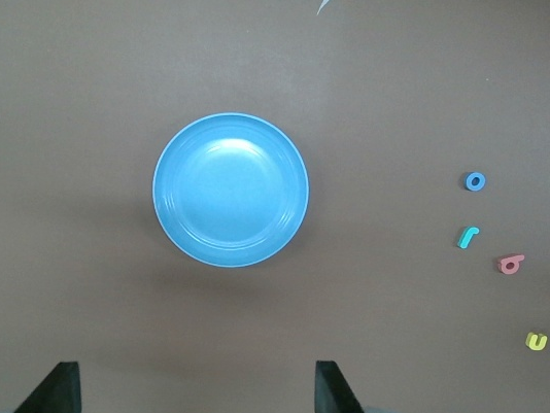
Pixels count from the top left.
What's the forward offset of the blue plate @ (231, 190) from the fingertips along the tool axis? Use cm. No need to be exact. About 37 cm
how far left or right do the fingers have to go to be in line with the blue plate @ (231, 190)
Use cm. No need to be exact. 2 cm to the right
